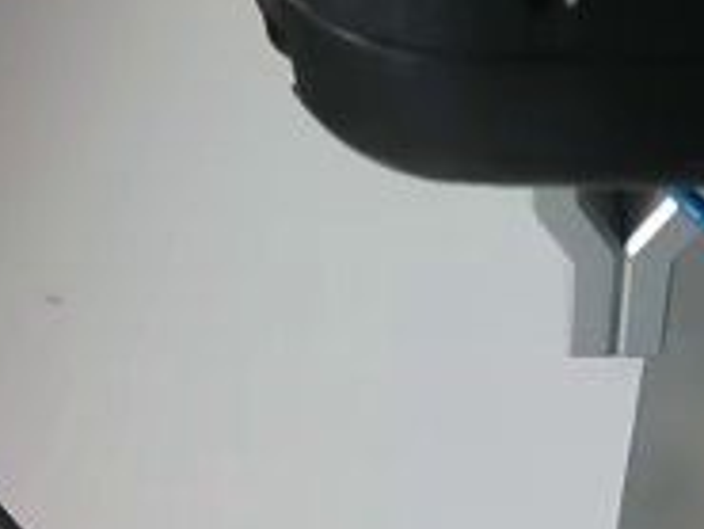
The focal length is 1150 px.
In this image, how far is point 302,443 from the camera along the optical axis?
15.75 inches

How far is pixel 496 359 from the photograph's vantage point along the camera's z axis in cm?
38.2

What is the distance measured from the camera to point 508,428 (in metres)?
0.369

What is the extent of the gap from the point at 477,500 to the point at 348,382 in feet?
0.218

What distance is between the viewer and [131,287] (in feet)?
1.529

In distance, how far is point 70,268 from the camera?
18.97 inches

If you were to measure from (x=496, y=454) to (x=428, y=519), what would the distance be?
0.030 meters

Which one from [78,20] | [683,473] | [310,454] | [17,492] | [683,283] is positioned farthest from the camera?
[78,20]

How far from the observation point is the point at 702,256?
0.366 meters

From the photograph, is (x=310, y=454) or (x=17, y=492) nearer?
(x=310, y=454)

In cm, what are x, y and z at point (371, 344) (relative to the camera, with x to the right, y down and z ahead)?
(0.7, 2.8, 40.6)

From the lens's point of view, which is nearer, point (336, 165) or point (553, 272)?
point (553, 272)

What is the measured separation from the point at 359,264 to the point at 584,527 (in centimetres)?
13.2

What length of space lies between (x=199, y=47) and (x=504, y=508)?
256mm

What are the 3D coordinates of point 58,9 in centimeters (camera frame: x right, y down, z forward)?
(-13.4, -11.8, 56.7)

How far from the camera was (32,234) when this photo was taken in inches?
19.65

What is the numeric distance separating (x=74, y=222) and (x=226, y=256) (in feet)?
0.250

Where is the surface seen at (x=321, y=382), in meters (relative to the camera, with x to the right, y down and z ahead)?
(-0.010, 0.041, 0.408)

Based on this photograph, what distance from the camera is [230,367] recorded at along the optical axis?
0.428 metres

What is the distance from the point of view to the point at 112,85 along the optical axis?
526 mm

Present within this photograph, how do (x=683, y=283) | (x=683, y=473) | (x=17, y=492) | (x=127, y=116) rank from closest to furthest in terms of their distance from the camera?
(x=683, y=473) < (x=683, y=283) < (x=17, y=492) < (x=127, y=116)

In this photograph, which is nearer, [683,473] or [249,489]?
[683,473]

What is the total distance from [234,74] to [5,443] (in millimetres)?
171
